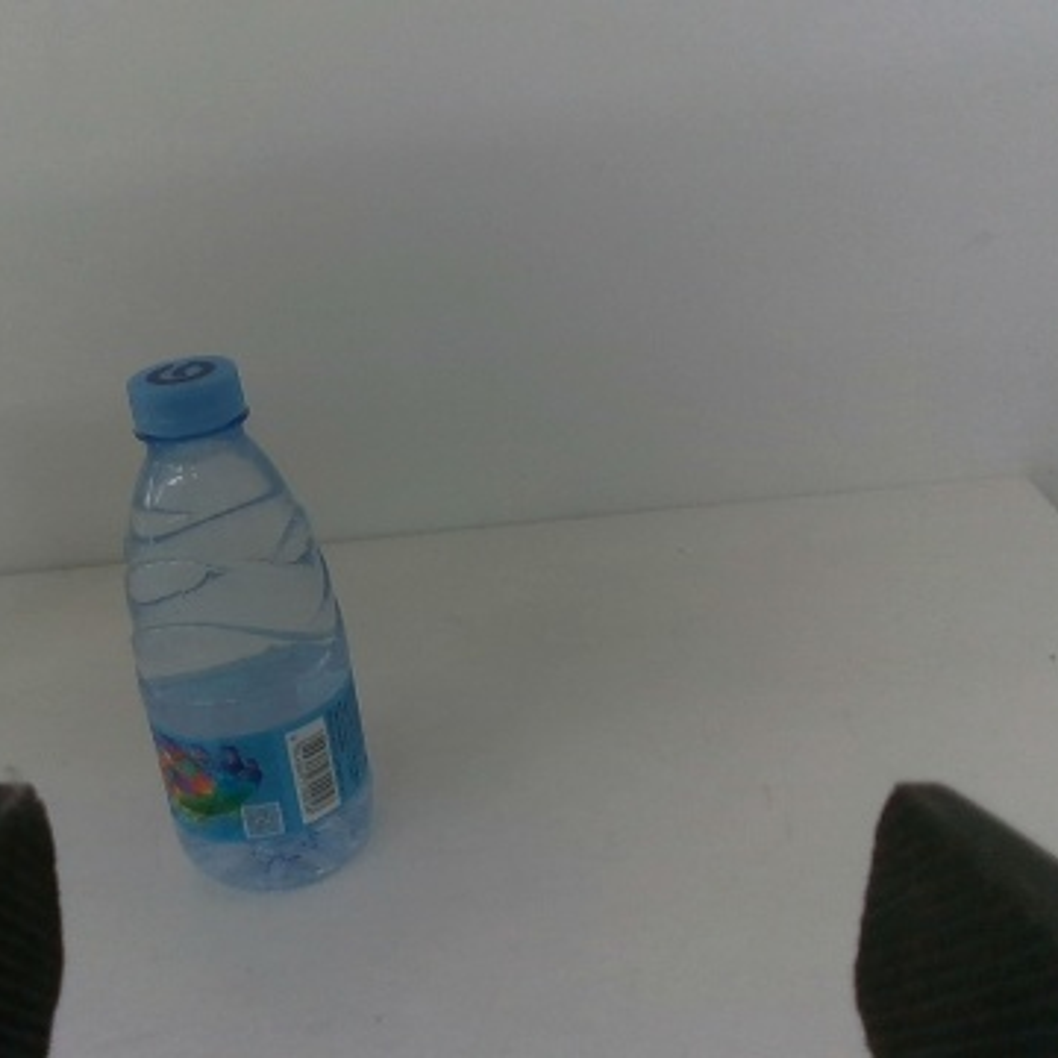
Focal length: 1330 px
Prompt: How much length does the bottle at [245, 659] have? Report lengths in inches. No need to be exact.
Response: 7

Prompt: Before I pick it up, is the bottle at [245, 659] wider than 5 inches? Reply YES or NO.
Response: NO

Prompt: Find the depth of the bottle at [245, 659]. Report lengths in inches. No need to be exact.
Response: 15

